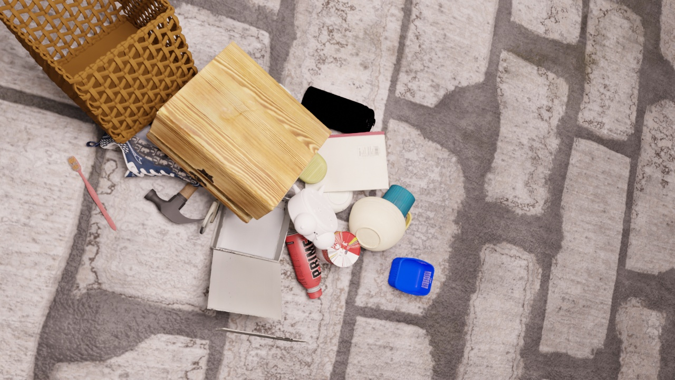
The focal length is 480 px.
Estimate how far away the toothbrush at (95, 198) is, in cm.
105.1
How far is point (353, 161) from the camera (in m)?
1.216
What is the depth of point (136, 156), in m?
1.009
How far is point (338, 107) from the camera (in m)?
1.202
